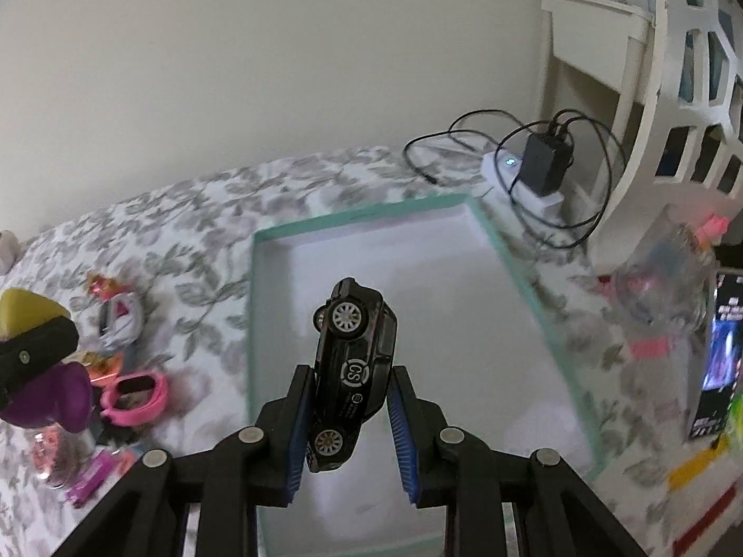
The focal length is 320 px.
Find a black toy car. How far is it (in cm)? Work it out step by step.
Position in the image: (357, 325)
Opposite edges: (315, 374), (388, 377)
Size in pixels = √((388 - 315)² + (377 - 374)²) = 73 px
Actual size ≈ 2.5 cm
Distance from the camera = focal length · actual size / size in pixels = 320 · 2.5 / 73 = 11.0 cm
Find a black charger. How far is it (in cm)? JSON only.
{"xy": [547, 159], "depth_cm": 27.0}
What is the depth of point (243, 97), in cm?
41.0
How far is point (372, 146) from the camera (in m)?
0.452
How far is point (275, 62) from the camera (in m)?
0.376
